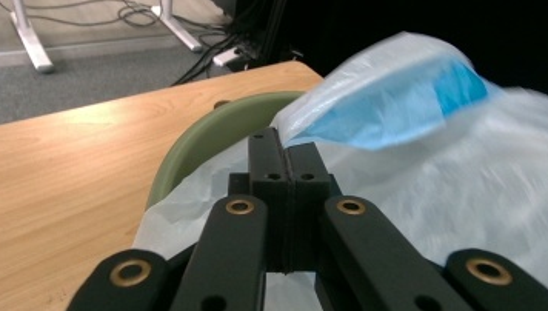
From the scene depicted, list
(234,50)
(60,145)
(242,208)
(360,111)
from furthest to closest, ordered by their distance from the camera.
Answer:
(234,50) > (60,145) > (360,111) > (242,208)

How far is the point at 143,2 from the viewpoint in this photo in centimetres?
201.0

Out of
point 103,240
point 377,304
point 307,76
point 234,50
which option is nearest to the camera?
point 377,304

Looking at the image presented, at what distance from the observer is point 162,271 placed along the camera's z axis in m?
0.06

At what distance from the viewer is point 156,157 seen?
413mm

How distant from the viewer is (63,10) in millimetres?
1743

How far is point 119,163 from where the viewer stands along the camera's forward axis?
1.275 feet

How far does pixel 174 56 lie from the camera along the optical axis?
172.6 centimetres

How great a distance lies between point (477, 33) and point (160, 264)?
126.1 cm

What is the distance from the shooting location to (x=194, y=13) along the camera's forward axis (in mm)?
2101

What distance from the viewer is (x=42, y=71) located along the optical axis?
4.412 ft

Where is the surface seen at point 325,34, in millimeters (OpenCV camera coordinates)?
(230, -546, 1540)

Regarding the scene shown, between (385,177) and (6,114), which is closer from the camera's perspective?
(385,177)

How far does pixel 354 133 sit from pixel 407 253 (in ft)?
0.30

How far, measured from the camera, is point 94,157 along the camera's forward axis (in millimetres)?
385

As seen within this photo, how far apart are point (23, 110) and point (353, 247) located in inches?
58.20

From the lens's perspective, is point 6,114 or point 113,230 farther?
point 6,114

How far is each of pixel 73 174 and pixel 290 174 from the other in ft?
1.16

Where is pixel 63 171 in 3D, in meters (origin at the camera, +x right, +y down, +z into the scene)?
(-0.235, 0.018, 0.360)

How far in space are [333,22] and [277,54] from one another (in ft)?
1.06

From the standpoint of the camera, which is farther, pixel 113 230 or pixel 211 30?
pixel 211 30

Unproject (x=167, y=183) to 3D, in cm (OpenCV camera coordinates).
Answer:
(-4.8, 1.3, 14.5)

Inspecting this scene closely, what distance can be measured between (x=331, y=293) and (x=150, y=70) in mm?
1688
